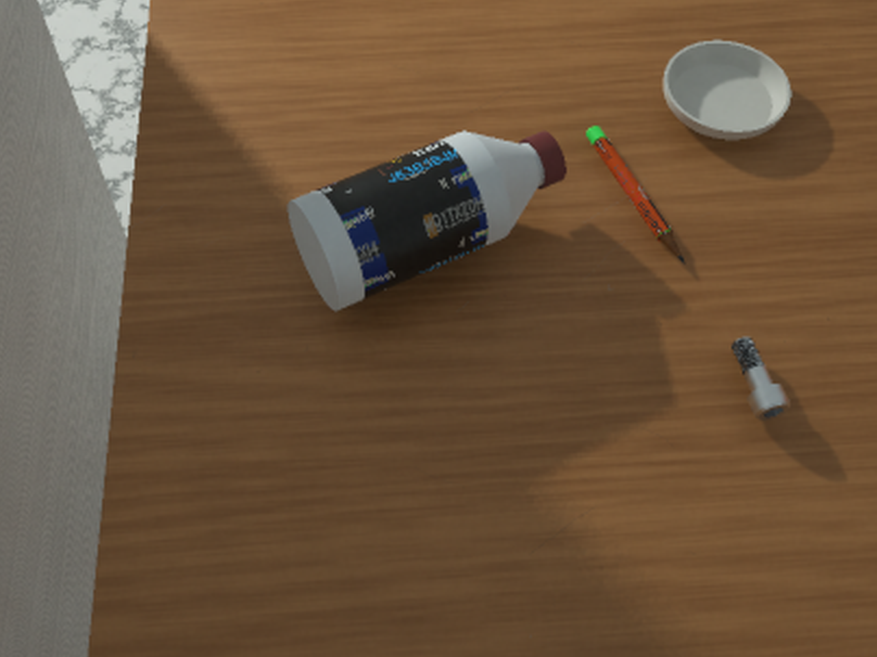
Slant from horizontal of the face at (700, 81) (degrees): 0 degrees
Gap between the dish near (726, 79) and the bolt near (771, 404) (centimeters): 14.1 cm
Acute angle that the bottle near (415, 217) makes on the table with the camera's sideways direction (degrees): 29 degrees
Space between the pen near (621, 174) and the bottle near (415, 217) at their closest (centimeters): 4.3 cm
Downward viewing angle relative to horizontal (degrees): 59 degrees
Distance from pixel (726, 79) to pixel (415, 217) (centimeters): 25.5 cm
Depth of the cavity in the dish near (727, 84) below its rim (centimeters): 1.3 cm
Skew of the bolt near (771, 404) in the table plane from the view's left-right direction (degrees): 76 degrees
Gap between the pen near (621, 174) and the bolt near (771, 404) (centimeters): 5.7 cm
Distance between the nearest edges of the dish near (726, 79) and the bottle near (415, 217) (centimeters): 9.7 cm
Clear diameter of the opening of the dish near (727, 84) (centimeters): 7.3 cm
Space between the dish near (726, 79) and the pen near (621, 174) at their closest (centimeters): 4.6 cm
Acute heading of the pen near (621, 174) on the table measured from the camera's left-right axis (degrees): 66 degrees
